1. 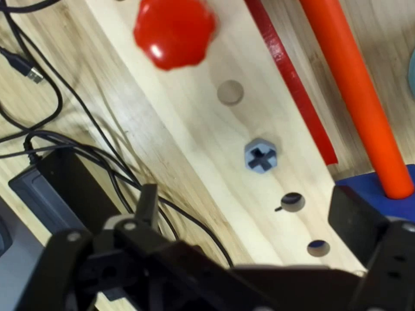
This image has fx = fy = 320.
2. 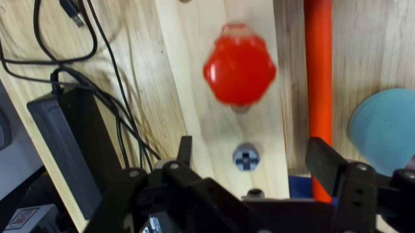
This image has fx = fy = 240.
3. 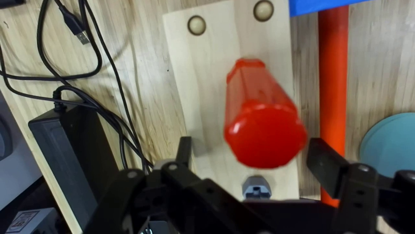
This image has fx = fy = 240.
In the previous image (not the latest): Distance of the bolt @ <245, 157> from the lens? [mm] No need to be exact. 172
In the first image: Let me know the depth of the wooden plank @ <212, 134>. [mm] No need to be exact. 183
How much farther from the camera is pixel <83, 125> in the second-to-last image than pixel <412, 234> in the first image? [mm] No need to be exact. 163
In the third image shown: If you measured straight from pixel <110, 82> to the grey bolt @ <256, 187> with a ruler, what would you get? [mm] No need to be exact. 212
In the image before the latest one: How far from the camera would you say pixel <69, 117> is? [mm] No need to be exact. 261
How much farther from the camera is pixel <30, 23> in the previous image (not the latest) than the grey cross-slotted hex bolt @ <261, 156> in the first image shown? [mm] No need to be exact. 102
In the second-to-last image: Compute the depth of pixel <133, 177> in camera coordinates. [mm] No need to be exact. 107
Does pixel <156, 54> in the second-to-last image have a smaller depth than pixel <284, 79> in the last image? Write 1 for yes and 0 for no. 0
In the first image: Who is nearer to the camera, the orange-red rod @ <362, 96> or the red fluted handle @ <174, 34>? red fluted handle
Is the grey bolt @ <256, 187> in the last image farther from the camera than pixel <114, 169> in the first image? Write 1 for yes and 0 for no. 0
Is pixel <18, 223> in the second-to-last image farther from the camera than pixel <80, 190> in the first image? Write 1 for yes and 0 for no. 1
